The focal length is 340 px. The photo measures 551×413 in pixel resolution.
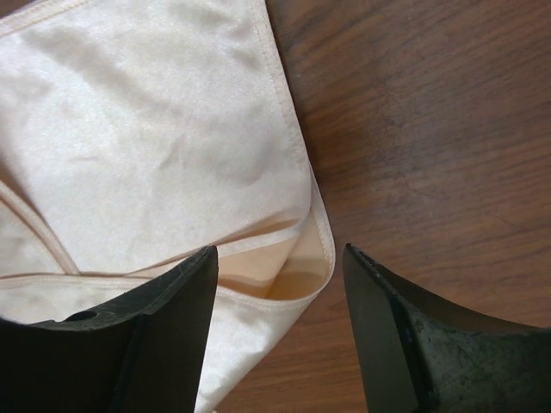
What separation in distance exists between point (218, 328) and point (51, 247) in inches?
4.99

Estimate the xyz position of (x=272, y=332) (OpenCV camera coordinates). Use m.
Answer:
(-0.006, 0.077, 0.216)

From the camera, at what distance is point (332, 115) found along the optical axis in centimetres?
17.4

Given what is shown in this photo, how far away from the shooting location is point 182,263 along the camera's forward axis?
0.120 metres

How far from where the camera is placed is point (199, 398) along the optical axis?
0.859 ft

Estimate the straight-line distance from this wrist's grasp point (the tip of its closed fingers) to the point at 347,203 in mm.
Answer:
62

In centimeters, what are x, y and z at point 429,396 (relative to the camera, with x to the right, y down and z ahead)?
(3.0, 3.7, 6.8)

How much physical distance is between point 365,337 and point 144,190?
0.506 ft

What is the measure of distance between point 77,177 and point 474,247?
0.240 metres

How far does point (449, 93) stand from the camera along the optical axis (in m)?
0.163

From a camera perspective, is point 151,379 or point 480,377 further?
point 151,379

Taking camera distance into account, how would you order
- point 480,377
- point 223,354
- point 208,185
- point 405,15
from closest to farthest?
point 480,377 → point 405,15 → point 208,185 → point 223,354

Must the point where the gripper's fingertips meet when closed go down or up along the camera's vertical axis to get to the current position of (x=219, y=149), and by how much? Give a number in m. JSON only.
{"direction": "up", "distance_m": 0.053}

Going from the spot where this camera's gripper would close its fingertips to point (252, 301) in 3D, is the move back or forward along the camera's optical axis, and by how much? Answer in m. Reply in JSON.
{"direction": "forward", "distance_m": 0.058}

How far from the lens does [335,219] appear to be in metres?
0.198

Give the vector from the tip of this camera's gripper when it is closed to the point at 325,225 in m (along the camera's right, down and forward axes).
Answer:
(0.026, -0.010, 0.050)

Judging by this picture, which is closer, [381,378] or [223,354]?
[381,378]

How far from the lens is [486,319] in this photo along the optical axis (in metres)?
0.071

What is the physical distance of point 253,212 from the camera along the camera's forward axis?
20.1cm

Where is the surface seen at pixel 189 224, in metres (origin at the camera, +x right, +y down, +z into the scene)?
(-0.057, 0.008, 0.210)

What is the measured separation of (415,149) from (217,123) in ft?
0.346

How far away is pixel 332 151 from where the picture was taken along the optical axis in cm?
18.1

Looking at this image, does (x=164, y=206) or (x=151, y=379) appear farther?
(x=164, y=206)

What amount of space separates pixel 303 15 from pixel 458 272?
0.544 ft

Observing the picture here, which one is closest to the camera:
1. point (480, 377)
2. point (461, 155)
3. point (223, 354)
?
point (480, 377)

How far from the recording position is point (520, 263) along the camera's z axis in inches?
7.66
